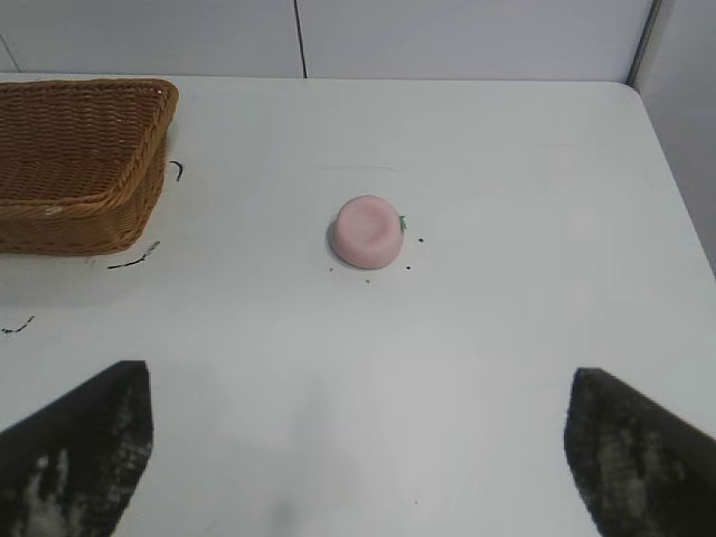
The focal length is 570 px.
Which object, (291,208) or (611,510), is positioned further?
(291,208)

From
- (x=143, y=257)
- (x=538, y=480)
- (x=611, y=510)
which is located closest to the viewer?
(x=611, y=510)

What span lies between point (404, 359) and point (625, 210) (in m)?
0.260

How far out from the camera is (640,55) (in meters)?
0.615

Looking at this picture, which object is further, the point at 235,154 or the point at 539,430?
the point at 235,154

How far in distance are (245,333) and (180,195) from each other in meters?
0.185

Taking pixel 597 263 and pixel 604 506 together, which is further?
pixel 597 263

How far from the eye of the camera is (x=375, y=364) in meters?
0.410

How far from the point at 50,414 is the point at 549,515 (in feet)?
1.025

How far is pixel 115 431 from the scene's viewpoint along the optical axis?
10.4cm

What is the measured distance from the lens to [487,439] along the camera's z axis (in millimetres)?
367

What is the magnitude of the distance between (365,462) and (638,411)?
0.281 metres

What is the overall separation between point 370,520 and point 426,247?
23.1cm

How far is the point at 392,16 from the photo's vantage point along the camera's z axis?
0.603 metres

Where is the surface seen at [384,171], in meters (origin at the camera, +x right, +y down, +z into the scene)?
(0.022, -0.084, 0.567)

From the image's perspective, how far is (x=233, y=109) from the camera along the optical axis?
0.651 m

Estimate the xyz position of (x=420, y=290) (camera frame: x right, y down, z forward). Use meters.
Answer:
(0.047, 0.027, 0.458)

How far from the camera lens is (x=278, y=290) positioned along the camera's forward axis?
1.513 feet

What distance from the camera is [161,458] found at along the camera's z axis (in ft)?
1.187

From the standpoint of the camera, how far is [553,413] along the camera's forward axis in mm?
379

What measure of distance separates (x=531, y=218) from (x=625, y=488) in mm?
435

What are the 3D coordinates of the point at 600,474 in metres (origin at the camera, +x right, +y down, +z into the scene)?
(0.045, 0.041, 0.109)

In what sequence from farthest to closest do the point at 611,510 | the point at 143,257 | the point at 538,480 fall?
the point at 143,257
the point at 538,480
the point at 611,510
